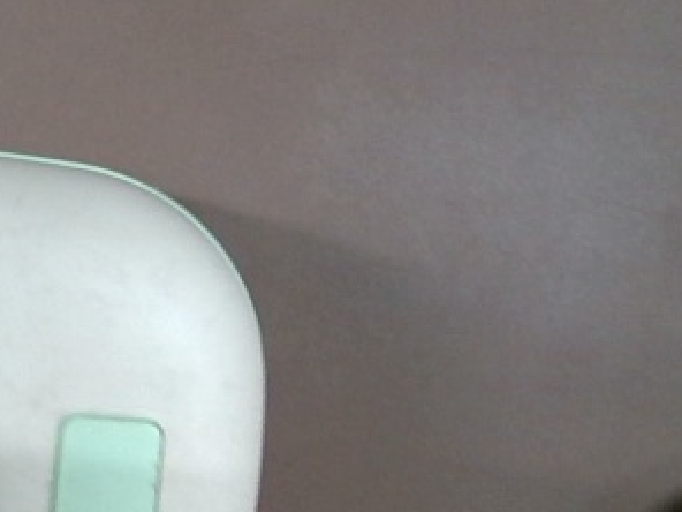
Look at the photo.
larger camera distance the surface at (229,224) or the surface at (88,185): the surface at (229,224)
the surface at (56,254) to the surface at (229,224) dist: 7 inches
estimated depth of the surface at (650,151): 17 inches
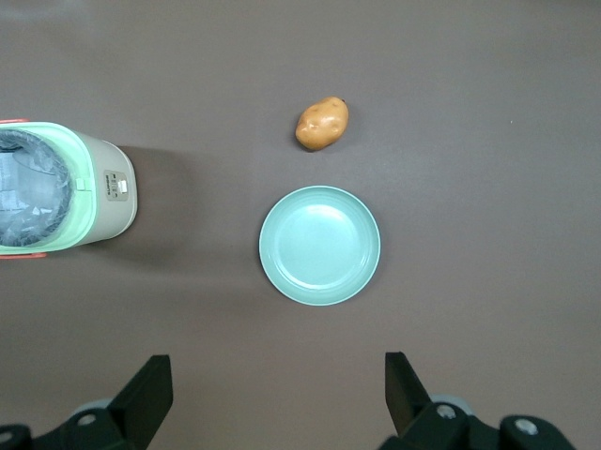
the surface at (33,348) to the surface at (479,380) dist: 31 inches
estimated depth of the surface at (150,240): 24 inches
